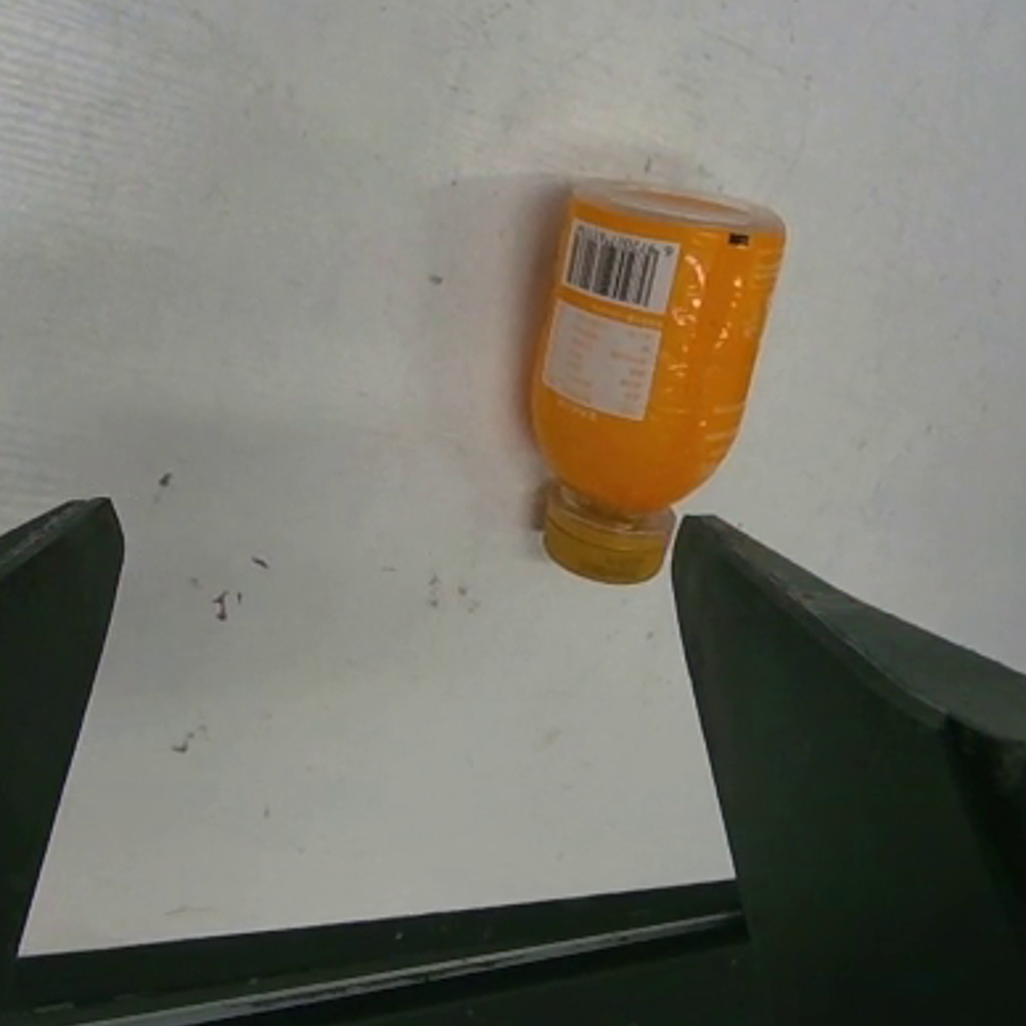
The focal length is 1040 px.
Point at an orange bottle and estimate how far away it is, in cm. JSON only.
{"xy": [662, 276], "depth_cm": 27.7}
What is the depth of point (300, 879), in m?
0.331
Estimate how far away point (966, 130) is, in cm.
41.2
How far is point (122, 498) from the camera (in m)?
0.276
